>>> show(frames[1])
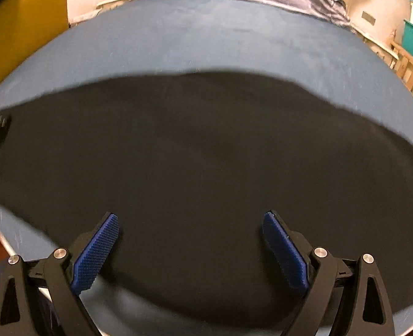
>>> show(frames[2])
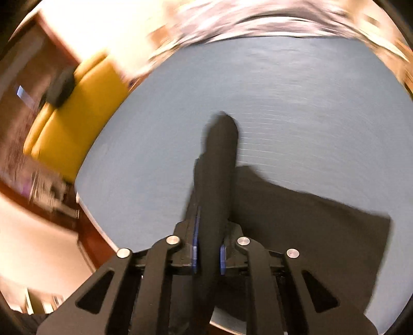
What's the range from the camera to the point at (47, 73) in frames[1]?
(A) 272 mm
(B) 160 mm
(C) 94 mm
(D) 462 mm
A
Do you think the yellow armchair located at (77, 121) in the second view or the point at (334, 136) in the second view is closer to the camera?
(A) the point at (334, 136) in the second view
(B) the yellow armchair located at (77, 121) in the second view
A
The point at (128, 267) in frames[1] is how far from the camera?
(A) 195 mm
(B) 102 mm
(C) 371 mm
B
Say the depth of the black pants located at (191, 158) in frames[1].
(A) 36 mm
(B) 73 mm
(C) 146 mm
C
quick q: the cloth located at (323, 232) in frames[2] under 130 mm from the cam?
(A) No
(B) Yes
A
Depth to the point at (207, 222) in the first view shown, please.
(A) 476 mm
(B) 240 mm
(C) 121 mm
C
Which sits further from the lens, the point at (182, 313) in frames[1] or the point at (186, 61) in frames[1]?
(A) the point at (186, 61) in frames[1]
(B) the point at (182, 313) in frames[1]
A
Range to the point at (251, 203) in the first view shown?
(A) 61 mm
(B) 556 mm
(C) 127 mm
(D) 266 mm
C
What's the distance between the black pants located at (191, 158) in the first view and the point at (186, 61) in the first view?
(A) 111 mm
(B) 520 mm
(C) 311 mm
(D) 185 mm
D
